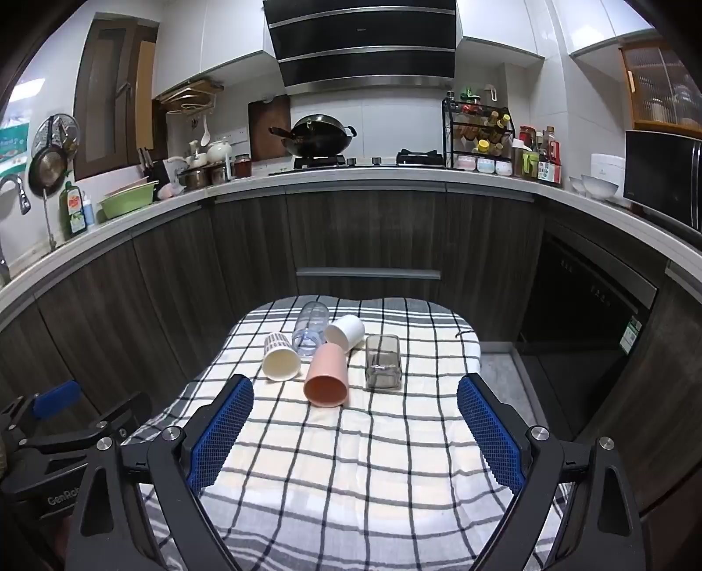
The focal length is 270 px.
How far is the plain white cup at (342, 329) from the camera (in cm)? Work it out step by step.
Actual size ≈ 6.6 cm
Endpoints: (333, 321), (357, 344)
Size in the image = √((357 − 333)² + (344 − 321)²) = 33 px
Distance = focal length × actual size ÷ size in the image = 270 × 6.6 ÷ 33 = 54.0 cm
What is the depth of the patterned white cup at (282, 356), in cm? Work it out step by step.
Actual size ≈ 6.7 cm
Endpoints: (263, 356), (299, 356)
Size in the image = 299 − 263 = 36 px
Distance = focal length × actual size ÷ size in the image = 270 × 6.7 ÷ 36 = 50.2 cm
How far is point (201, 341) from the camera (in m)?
1.045
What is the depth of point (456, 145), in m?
1.191
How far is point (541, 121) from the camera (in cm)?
83.7
